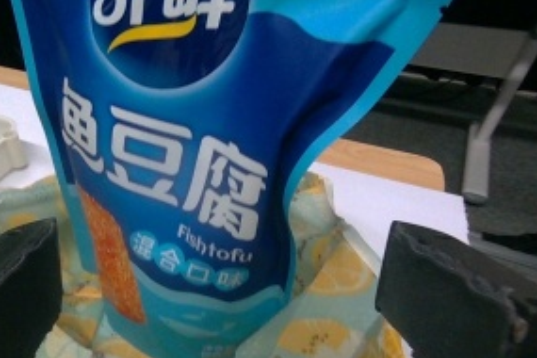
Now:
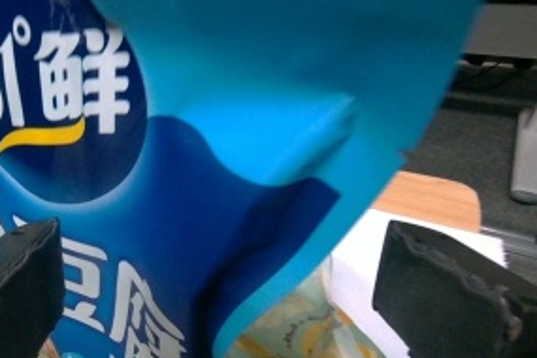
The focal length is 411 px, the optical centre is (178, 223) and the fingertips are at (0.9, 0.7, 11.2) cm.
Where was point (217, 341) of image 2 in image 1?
[289, 180]
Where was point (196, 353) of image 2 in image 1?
[271, 191]
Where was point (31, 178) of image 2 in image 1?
[136, 69]
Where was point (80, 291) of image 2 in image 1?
[161, 169]
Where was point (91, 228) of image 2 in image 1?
[183, 110]
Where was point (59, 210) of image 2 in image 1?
[158, 95]
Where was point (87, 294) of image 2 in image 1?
[167, 172]
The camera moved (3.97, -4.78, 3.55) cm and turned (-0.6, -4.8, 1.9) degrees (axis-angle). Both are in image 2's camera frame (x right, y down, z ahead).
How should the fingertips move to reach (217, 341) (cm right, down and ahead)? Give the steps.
Same point in image 1: (289, 180)
Lens distortion: small
Without the rotation = (289, 180) rotated by (0.6, 4.8, -1.9) degrees = (325, 170)
Parallax in y = 170 - 341 = -171 px
Pixels from centre = 170 - 223 = -53 px
Depth = (focal length * move down - pixels from centre * move ahead) / parallax = (411 * (-4.78) - (-53) * 3.55) / (-171) = (-1964.58 - (-188.15)) / (-171) = -1776.43 / (-171) = 10.4 cm
Right of the camera = (x - centre x) * depth / focal length = (217 - 178) * 10.4 / 411 = 1.0 cm
Down from the camera = (y - centre y) * depth / focal length = (341 - 223) * 10.4 / 411 = 3.0 cm
From the fingertips = (right, down, depth) - fingertips = (1.0, 3.0, 10.4) - (0.9, 0.7, 11.2) = (0.1, 2.3, -0.8) cm
Between the fingers? no
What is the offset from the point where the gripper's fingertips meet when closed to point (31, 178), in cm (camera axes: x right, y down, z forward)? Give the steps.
Same point in image 1: (136, 69)
Lens distortion: small
Without the rotation = (136, 69) rotated by (0.6, 4.8, -1.9) degrees = (165, 66)
Parallax in x = 165 - 31 = 134 px
Pixels from centre = 165 - 178 = -13 px
Depth = (focal length * move right - pixels from centre * move ahead) / parallax = (411 * 3.97 - (-13) * 3.55) / 134 = (1631.67 - (-46.15)) / 134 = 1677.82 / 134 = 12.5 cm
Right of the camera = (x - centre x) * depth / focal length = (31 - 178) * 12.5 / 411 = -4.5 cm
Down from the camera = (y - centre y) * depth / focal length = (178 - 223) * 12.5 / 411 = -1.4 cm
From the fingertips = (right, down, depth) - fingertips = (-4.5, -1.4, 12.5) - (0.9, 0.7, 11.2) = (-5.4, -2.1, 1.3) cm
Between the fingers? no
